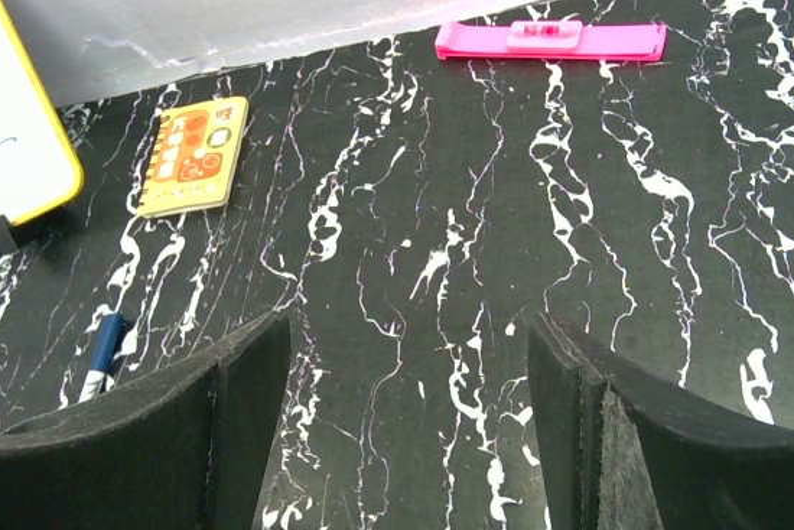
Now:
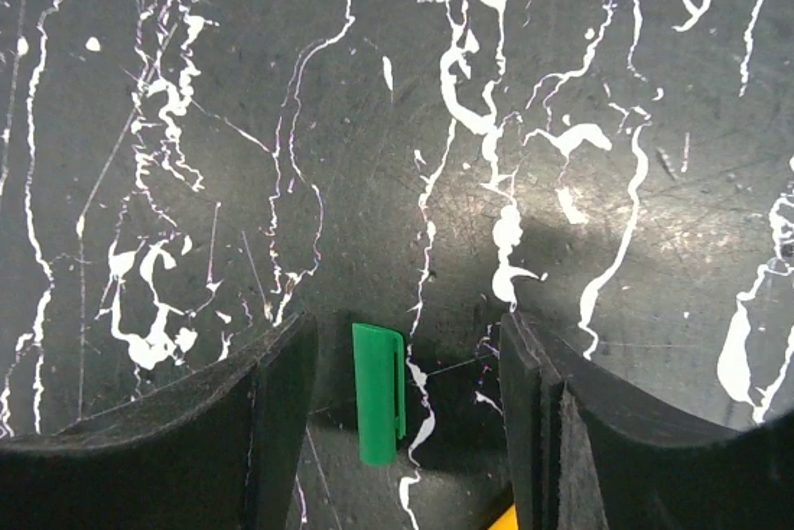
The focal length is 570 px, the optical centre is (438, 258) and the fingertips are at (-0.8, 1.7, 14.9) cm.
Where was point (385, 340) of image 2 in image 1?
out of view
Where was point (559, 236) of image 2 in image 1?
[526, 474]
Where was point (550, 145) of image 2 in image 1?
[514, 420]
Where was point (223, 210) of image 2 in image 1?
[331, 479]
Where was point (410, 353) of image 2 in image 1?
out of view
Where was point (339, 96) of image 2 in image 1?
[395, 405]
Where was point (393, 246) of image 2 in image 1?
[430, 491]
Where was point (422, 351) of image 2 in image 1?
out of view
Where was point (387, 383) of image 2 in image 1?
out of view
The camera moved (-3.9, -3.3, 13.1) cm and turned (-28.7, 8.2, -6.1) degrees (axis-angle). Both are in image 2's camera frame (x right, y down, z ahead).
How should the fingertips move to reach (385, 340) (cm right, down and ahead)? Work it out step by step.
In image 1: out of view, so can't triangulate
Estimated depth ~ 16.6 cm
Right of the camera = (x - centre x) * depth / focal length = (385 - 438) * 16.6 / 570 = -1.5 cm
Down from the camera = (y - centre y) * depth / focal length = (340 - 258) * 16.6 / 570 = 2.4 cm
From the fingertips = (right, down, depth) - fingertips = (-1.5, 2.4, 16.6) - (-0.8, 1.7, 14.9) = (-0.7, 0.7, 1.7) cm
If I closed now, would that point be between the fingertips? maybe
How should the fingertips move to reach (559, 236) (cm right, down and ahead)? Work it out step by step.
In image 1: (526, 474)
Lens distortion: small
Without the rotation = (526, 474) rotated by (28.7, -8.2, 6.1) degrees = (433, 181)
Parallax in x = 433 - 559 = -126 px
Pixels from centre = 433 - 438 = -5 px
Depth = (focal length * move right - pixels from centre * move ahead) / parallax = (570 * (-3.9) - (-5) * 13.1) / (-126) = (-2223 - (-65.5)) / (-126) = -2157.5 / (-126) = 17.1 cm
Right of the camera = (x - centre x) * depth / focal length = (559 - 438) * 17.1 / 570 = 3.6 cm
Down from the camera = (y - centre y) * depth / focal length = (236 - 258) * 17.1 / 570 = -0.7 cm
From the fingertips = (right, down, depth) - fingertips = (3.6, -0.7, 17.1) - (-0.8, 1.7, 14.9) = (4.4, -2.4, 2.2) cm
If I closed now, would that point be between the fingertips? no
